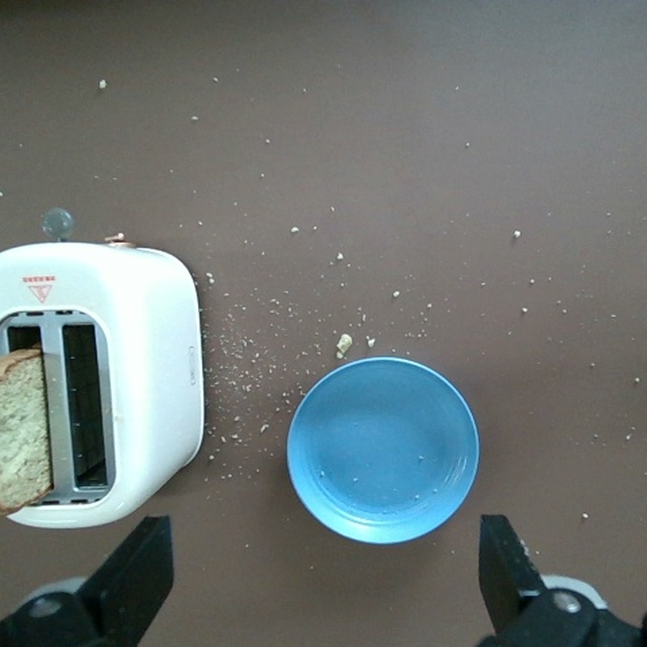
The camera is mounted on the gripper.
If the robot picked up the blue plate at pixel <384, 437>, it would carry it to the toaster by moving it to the left in the frame.
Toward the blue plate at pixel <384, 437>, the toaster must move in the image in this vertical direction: down.
